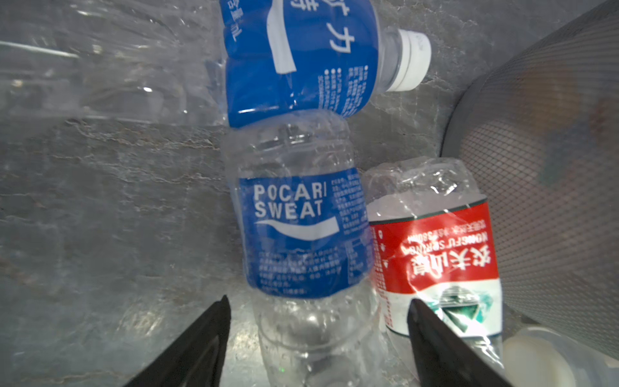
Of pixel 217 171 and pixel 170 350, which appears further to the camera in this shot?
pixel 217 171

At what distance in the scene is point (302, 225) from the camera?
0.083 m

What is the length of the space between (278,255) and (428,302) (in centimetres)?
8.5

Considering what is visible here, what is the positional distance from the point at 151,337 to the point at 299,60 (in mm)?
154

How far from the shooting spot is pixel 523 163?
5.05 inches

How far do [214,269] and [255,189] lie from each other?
0.071 meters

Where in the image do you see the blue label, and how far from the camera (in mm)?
[294,234], 83 mm

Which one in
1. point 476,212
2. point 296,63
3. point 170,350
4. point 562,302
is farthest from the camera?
point 562,302

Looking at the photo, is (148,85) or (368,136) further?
(368,136)

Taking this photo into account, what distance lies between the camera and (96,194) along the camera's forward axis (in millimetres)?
114

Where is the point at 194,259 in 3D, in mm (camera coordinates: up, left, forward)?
(-37, 69, 127)

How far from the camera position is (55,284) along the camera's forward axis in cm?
10.9

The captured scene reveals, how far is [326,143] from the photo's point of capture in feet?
0.292

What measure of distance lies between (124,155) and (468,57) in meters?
0.269

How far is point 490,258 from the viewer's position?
11.1 cm

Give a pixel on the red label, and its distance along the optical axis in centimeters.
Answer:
[435,255], 11.2 centimeters

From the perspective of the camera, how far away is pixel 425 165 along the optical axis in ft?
0.376

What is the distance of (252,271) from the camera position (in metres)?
0.092

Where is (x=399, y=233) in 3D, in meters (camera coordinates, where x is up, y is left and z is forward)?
(-0.021, -0.045, 0.114)

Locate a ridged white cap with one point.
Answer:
(413, 61)
